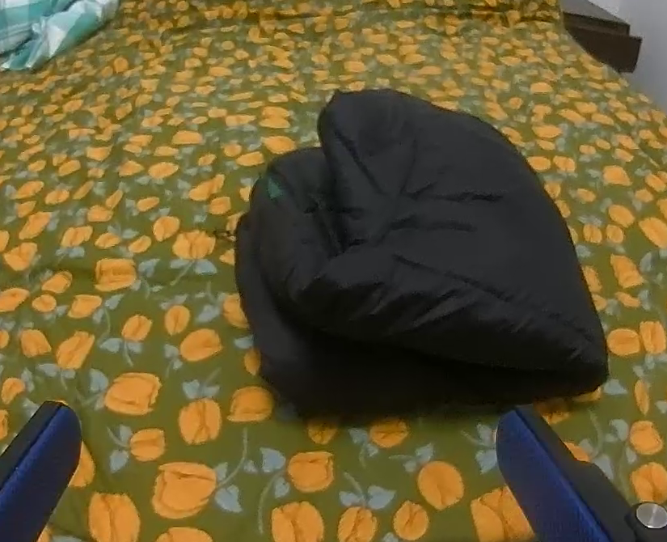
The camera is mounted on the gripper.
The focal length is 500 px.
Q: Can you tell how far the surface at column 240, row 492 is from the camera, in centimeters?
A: 34.2 cm
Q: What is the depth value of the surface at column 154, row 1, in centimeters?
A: 125.0 cm
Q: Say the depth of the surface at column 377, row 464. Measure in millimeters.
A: 360 mm
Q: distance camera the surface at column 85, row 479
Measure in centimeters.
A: 33.2 cm
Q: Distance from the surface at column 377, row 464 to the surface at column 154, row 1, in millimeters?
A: 1414 mm
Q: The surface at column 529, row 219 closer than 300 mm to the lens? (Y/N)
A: N
